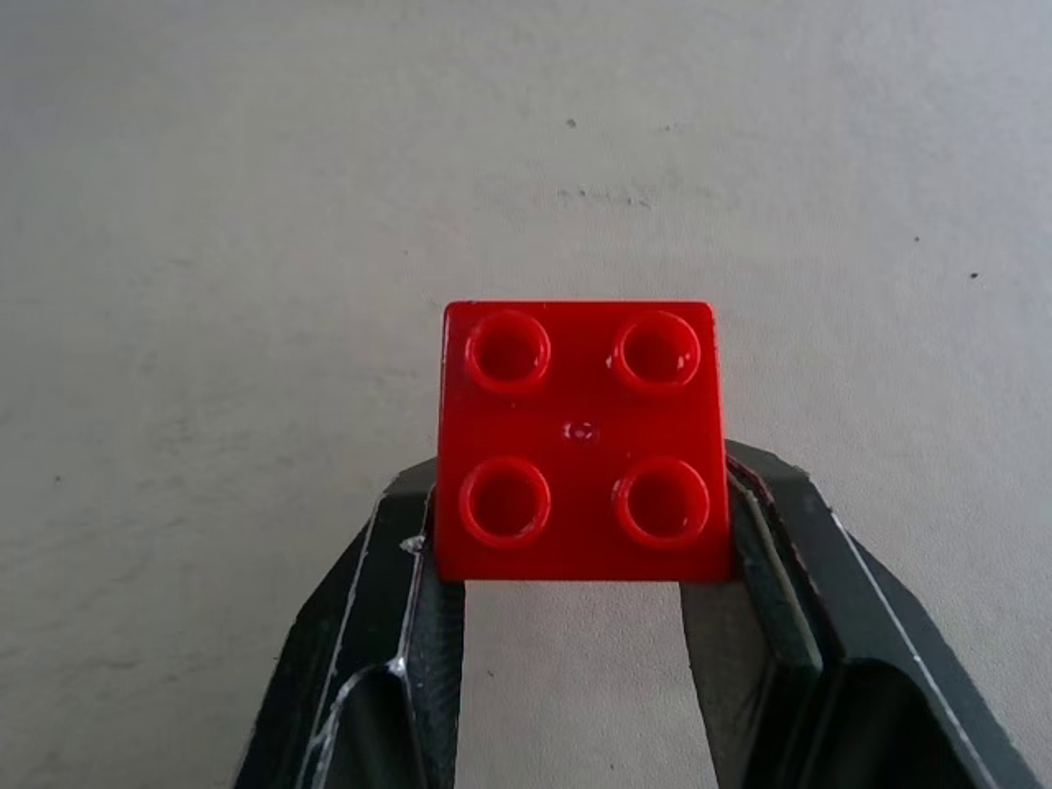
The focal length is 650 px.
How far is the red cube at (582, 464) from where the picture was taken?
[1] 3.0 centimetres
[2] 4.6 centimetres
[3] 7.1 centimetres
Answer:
[3]
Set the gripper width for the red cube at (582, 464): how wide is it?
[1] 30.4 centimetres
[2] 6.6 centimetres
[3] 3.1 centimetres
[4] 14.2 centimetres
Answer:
[3]
